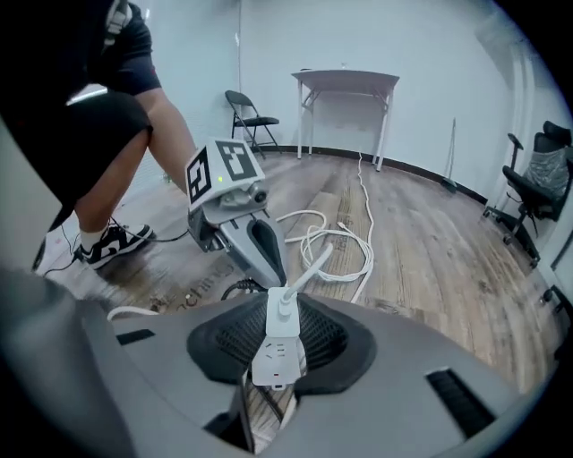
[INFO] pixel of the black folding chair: [246, 112]
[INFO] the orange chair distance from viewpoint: No orange chair visible.
